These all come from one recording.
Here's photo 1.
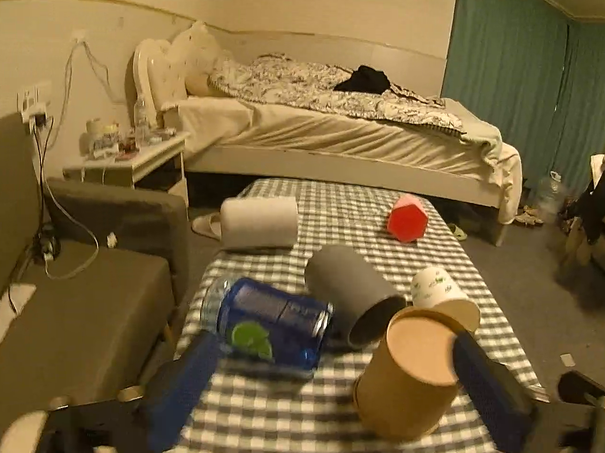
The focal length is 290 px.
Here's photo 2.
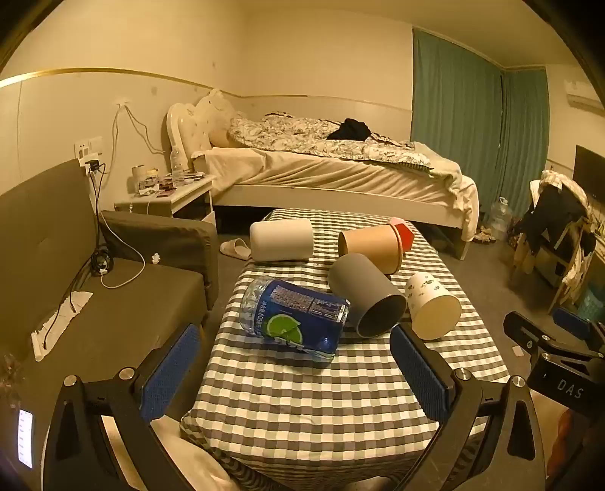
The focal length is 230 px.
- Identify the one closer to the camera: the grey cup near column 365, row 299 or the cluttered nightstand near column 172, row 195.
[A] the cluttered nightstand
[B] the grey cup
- [B]
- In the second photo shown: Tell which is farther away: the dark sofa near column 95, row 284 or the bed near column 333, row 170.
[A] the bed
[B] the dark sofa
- [A]
